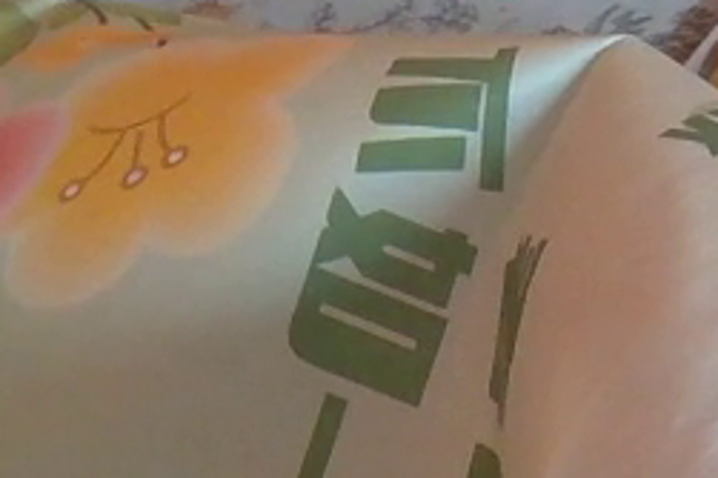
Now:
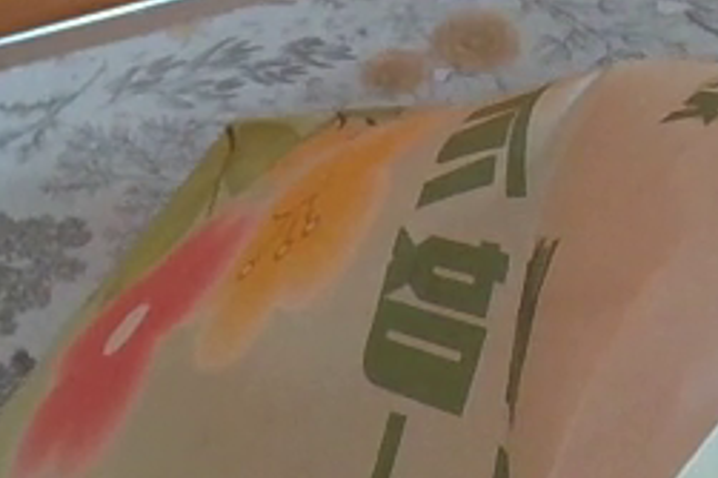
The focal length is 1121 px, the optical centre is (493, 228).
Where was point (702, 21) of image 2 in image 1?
out of view
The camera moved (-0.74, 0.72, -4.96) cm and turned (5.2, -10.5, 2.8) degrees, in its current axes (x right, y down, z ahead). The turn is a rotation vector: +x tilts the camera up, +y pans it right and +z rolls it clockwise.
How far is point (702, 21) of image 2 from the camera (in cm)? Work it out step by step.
Match in image 1: out of view, so can't triangulate
Estimated depth ~ 51.2 cm
